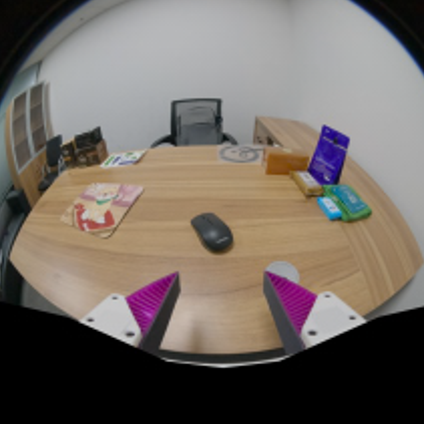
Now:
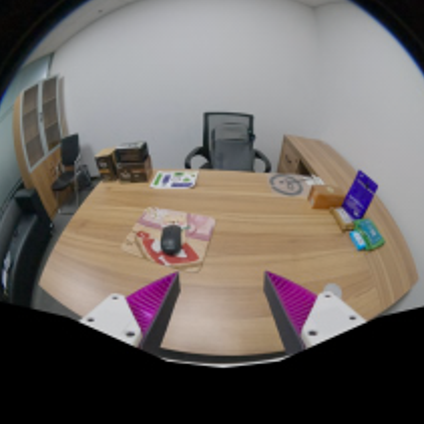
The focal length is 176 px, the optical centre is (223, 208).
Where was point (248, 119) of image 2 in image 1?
[215, 103]
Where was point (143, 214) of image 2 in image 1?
[86, 189]
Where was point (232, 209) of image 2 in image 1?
[166, 178]
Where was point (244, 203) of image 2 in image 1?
[181, 172]
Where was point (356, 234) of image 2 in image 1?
[327, 200]
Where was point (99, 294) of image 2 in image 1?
[38, 259]
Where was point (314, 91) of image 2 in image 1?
[289, 73]
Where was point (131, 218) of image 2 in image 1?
[76, 194]
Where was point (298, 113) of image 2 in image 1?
[273, 96]
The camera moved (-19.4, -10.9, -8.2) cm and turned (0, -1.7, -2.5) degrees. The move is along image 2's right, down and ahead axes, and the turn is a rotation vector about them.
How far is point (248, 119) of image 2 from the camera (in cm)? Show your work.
In image 1: (215, 103)
Lens distortion: too large to triangulate
Depth by eye ≈ 133.9 cm
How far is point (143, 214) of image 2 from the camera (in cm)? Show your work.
In image 1: (86, 189)
Lens distortion: too large to triangulate
Depth by eye ≈ 58.1 cm
